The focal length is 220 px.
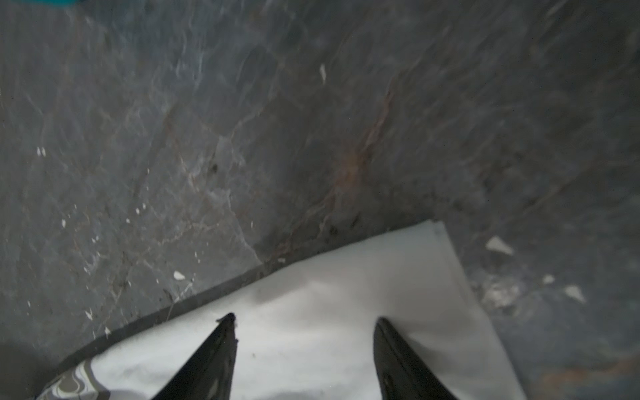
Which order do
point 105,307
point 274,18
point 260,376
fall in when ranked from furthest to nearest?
point 105,307
point 260,376
point 274,18

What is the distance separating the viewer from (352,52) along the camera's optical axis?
0.081m

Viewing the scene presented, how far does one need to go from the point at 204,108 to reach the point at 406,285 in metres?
0.117

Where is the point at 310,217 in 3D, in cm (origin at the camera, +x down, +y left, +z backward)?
(0.7, -0.1, -9.9)

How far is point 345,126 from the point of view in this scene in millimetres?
87

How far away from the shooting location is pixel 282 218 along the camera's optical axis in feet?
0.342

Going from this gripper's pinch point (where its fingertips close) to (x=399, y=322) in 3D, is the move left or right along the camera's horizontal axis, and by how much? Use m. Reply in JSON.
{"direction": "right", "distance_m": 0.038}

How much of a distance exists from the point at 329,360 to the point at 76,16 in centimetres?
22.3

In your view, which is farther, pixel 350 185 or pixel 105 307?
pixel 105 307

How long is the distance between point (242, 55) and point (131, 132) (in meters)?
0.083

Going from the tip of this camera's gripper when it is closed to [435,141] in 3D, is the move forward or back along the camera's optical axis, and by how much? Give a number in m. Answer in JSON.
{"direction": "back", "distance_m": 0.017}

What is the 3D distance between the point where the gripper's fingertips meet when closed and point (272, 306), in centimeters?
2.3

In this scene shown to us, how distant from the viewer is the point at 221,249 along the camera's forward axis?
0.397 ft

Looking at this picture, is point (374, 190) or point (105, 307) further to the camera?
point (105, 307)

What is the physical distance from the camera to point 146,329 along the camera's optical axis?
16.1 centimetres

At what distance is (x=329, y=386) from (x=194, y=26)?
0.173m

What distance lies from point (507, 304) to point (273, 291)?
93mm

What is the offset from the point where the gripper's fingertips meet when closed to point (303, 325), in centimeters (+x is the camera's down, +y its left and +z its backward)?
(0.6, 0.1, -1.2)

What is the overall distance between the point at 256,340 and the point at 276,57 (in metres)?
0.128

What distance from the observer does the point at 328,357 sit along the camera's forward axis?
107 millimetres

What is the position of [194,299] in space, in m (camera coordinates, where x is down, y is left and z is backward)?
(0.057, 0.069, -0.136)

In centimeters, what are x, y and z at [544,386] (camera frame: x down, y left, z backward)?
(6.1, -8.3, -7.9)

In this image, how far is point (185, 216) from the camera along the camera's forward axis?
0.126 meters

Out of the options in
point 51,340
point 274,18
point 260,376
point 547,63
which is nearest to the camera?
point 547,63

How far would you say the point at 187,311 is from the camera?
0.140m

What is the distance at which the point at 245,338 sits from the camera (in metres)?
0.121

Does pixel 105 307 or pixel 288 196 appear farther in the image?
pixel 105 307
